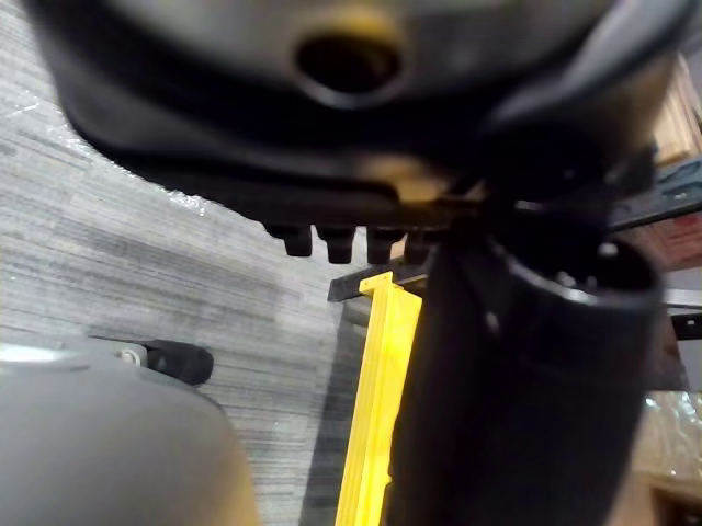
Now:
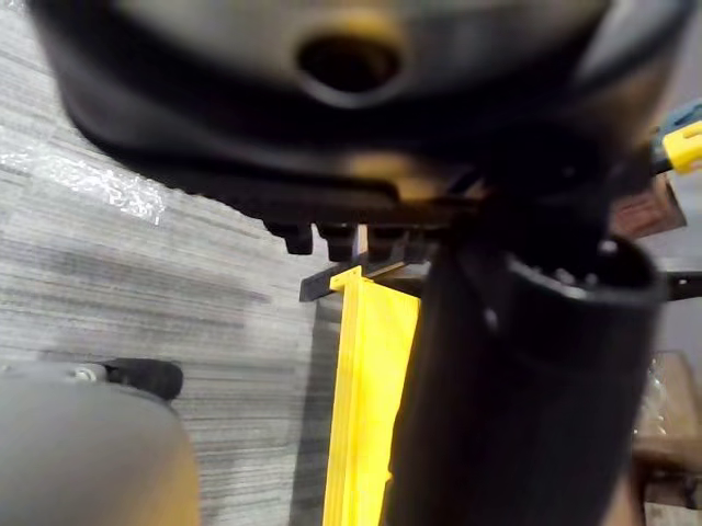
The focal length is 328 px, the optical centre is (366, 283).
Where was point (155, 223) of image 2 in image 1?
[200, 214]
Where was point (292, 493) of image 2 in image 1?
[305, 490]
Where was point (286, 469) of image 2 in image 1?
[302, 465]
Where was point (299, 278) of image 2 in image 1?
[330, 279]
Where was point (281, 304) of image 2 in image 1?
[310, 301]
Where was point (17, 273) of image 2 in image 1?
[72, 251]
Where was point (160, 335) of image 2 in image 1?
[196, 321]
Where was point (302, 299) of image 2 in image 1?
[330, 299]
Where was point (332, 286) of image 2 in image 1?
[361, 289]
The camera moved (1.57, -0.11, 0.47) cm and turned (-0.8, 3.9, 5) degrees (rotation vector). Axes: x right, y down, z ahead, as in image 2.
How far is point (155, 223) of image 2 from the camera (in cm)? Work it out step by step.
Match in image 1: (200, 214)
Lens distortion: small
Corrected for the turn = (200, 214) rotated by (0.8, -3.9, -5) degrees = (164, 223)
Disparity in x = 164 - 155 = 9 px, too small to triangulate
Depth ≈ 59.6 cm
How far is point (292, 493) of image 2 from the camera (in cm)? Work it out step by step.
Match in image 1: (305, 490)
Lens distortion: small
Corrected for the turn = (305, 490) rotated by (0.8, -3.9, -5) degrees = (301, 492)
Disparity in x = 301 - 292 = 9 px, too small to triangulate
Depth ≈ 64.1 cm
